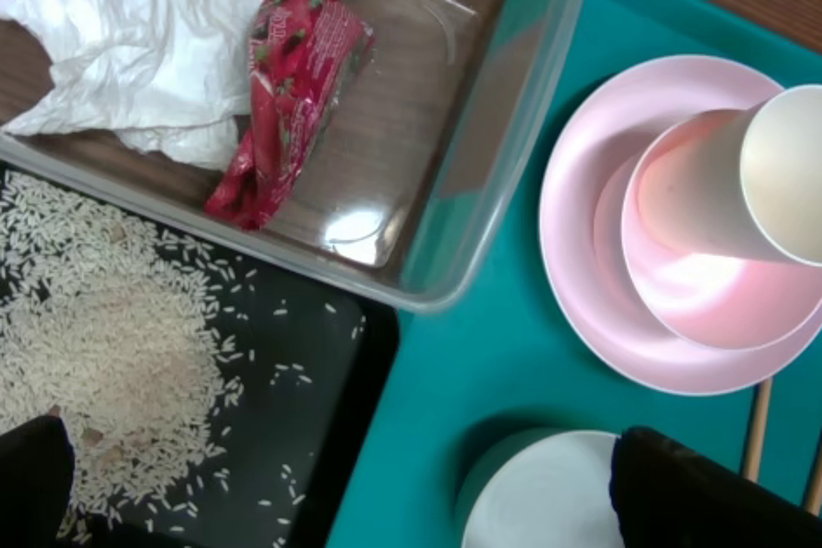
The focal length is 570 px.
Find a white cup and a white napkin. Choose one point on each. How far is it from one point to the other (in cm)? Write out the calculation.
White cup: at (774, 192), depth ≈ 26.3 cm
White napkin: at (136, 4), depth ≈ 26.0 cm
Difference across the image ≈ 31.0 cm
Depth difference = 26.3 − 26.0 = 0.3 cm
Straight-line distance = √(difference across the image² + depth difference²) = √(31.0² + 0.3²) = 31.0 cm
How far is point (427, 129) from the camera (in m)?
0.313
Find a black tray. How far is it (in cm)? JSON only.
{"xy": [298, 427], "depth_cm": 30.0}
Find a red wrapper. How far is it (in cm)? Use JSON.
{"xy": [310, 37], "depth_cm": 26.1}
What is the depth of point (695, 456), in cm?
7.9
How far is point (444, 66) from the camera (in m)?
0.316
